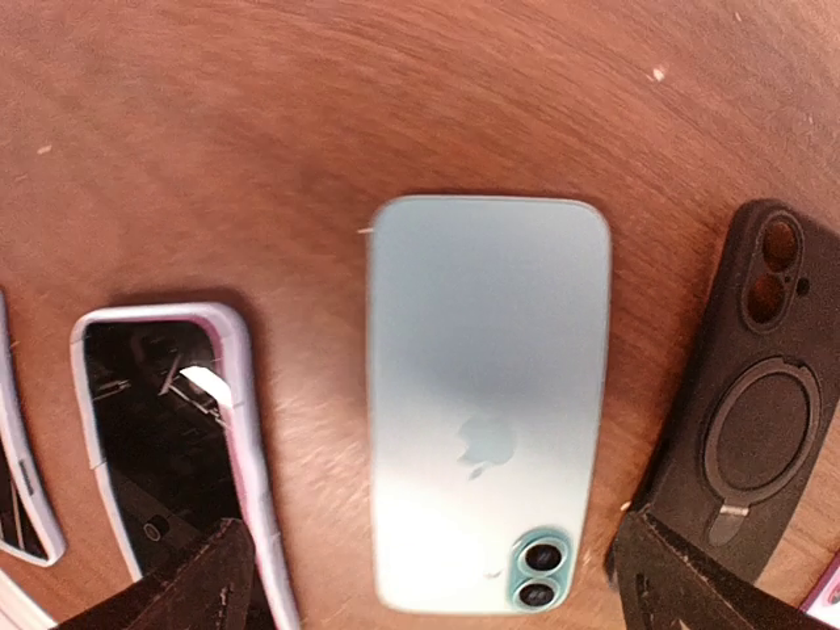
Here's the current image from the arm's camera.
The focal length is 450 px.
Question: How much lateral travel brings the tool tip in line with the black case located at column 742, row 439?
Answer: Right 10.6 cm.

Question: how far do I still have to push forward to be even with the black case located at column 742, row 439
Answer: Approx. 3.2 cm.

